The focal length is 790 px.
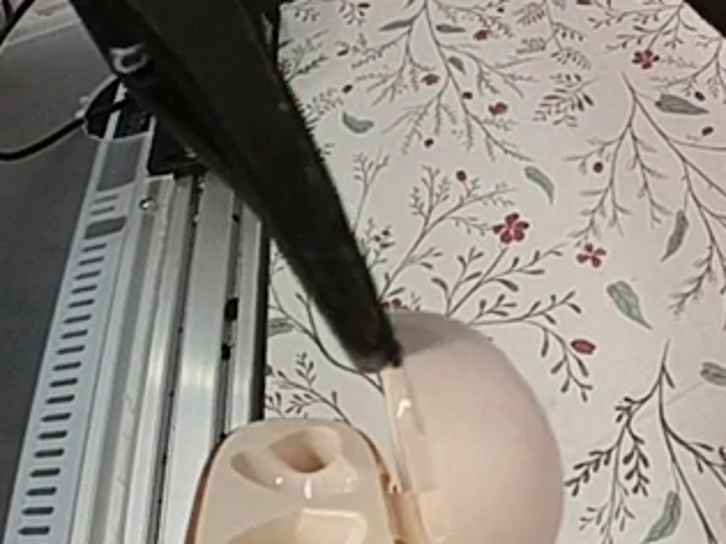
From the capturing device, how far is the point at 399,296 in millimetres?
397

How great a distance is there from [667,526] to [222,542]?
270mm

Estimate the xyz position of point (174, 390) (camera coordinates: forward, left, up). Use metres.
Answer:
(0.391, 0.096, -0.062)

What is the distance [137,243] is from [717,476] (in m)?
0.347

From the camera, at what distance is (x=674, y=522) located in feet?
0.960

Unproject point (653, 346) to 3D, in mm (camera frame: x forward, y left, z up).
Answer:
(345, -133, -36)

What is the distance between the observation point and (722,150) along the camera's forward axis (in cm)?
40.6

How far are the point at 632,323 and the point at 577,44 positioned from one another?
0.221 meters

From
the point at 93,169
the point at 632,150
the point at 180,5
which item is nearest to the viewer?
the point at 180,5

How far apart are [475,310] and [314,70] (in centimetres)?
24.2

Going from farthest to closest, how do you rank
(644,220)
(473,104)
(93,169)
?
(93,169) → (473,104) → (644,220)

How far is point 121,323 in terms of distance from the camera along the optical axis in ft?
1.399

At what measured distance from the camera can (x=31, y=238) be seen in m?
0.494

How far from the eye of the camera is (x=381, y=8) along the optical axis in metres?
0.575

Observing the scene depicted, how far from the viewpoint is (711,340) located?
33.9 centimetres

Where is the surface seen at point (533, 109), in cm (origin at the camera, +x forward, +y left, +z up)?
(46.3, -10.4, 9.7)

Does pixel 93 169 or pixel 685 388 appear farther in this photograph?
pixel 93 169

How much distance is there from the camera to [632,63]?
0.469 metres

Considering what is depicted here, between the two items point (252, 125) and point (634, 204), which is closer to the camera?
point (252, 125)

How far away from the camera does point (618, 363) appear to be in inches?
13.55

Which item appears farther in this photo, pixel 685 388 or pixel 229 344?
pixel 229 344

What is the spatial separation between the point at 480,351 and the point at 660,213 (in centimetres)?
33.8

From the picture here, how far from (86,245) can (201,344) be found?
0.127 metres
